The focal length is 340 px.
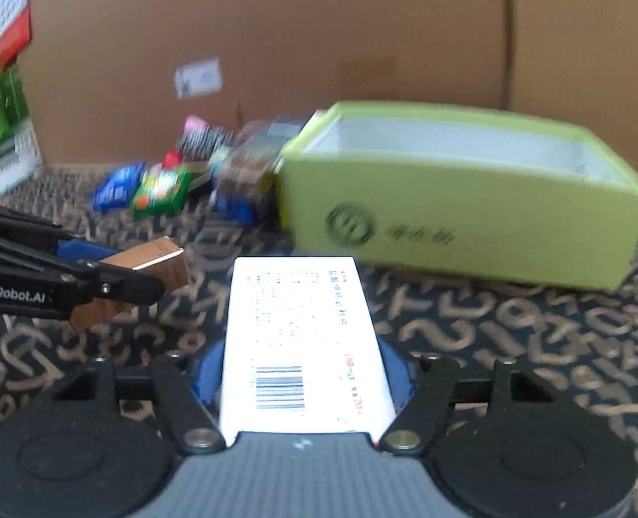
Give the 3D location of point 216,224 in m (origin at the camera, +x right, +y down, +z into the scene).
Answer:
(-0.101, -0.034, 0.329)

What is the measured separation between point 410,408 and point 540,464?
32 millimetres

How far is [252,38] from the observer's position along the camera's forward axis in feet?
1.156

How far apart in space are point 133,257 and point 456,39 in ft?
1.183

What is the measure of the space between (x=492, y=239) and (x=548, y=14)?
25.9 cm

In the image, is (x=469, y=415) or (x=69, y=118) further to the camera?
(x=69, y=118)

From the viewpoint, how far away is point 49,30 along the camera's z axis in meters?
0.414

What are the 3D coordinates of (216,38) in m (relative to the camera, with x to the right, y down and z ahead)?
(-0.129, -0.285, 0.362)

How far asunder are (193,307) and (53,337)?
0.121 metres

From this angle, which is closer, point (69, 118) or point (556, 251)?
point (556, 251)

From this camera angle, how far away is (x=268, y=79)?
0.380 metres

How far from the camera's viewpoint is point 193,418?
6.2 cm

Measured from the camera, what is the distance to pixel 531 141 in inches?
11.35

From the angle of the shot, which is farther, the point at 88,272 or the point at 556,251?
the point at 556,251

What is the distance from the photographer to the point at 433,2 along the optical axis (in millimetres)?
269

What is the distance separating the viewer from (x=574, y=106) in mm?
264

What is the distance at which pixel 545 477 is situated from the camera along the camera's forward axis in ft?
0.131

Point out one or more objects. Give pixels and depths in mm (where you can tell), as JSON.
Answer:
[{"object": "barcode", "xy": [280, 388]}, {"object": "open lime-green box", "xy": [462, 220], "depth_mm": 221}]
